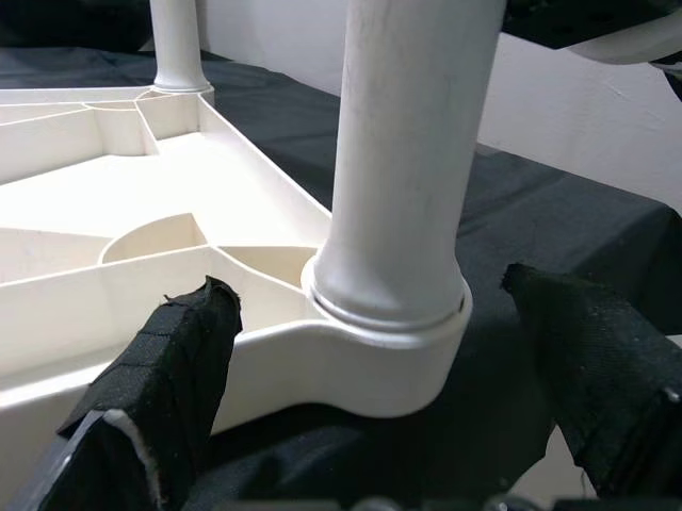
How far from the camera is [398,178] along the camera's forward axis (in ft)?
0.396

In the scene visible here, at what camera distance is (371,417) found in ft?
0.485

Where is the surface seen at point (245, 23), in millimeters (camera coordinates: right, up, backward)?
(-192, 462, -845)

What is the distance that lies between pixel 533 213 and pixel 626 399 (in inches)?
11.54

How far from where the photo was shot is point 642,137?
42.3 centimetres

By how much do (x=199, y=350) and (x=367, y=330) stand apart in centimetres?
6.6

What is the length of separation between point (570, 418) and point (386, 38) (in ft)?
0.312

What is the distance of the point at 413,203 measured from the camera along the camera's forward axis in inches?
4.88

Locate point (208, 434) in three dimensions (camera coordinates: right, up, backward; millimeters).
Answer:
(-26, -35, -83)

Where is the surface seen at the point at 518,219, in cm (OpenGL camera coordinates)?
(13.3, 2.7, -32.1)

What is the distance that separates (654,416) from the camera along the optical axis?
61 mm

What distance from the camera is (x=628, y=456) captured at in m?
0.065

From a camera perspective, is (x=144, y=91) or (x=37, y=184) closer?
(x=37, y=184)

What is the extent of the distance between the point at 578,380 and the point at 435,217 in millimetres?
64

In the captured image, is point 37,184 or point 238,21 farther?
point 238,21

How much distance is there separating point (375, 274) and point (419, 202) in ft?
0.087

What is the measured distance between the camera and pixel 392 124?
0.115 meters

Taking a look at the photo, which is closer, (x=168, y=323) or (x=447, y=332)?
(x=168, y=323)

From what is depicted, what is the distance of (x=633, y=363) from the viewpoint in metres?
0.066

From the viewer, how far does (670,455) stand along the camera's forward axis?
0.060 m

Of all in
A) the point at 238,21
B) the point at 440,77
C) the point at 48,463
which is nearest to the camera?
the point at 48,463

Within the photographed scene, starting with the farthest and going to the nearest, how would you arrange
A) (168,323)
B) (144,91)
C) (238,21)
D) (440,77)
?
(238,21) > (144,91) > (440,77) > (168,323)

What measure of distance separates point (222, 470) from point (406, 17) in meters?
0.137
